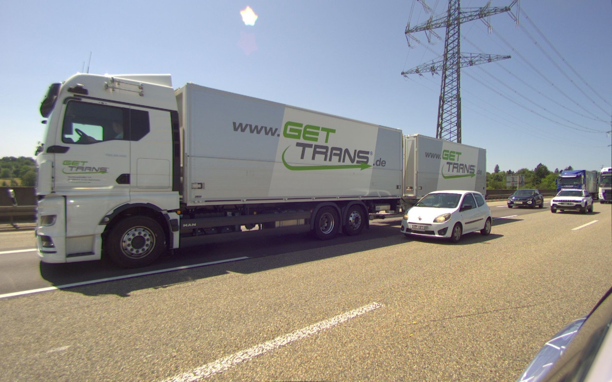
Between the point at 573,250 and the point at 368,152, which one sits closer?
the point at 573,250

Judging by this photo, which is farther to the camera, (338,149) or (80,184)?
(338,149)

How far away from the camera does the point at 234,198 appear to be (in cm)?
724

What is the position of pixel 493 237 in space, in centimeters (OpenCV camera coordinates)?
(590, 149, 976)

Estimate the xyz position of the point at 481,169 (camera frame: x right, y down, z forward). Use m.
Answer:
(9.43, -0.91, 16.61)

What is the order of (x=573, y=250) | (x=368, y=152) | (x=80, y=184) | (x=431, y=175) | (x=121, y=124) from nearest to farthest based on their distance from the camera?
(x=80, y=184) < (x=121, y=124) < (x=573, y=250) < (x=368, y=152) < (x=431, y=175)

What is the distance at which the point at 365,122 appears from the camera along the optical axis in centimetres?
1036

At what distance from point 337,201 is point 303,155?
8.91 ft

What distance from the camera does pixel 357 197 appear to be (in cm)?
1019

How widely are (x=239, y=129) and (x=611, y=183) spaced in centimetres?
4356

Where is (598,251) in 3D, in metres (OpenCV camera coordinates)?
(7.03, 1.47, 7.49)

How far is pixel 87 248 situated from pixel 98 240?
206 millimetres

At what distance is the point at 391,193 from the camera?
37.2 ft

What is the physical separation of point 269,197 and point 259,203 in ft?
2.07

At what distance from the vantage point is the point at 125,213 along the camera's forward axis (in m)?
6.17

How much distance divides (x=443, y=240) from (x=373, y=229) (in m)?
2.73

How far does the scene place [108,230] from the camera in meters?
6.21

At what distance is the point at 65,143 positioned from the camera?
535cm

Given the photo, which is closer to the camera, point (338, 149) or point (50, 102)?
point (50, 102)

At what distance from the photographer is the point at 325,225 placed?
9657 millimetres

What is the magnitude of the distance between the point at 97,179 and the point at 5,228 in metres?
7.84

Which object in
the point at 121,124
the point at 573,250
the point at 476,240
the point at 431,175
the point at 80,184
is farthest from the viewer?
the point at 431,175

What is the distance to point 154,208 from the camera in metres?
6.51
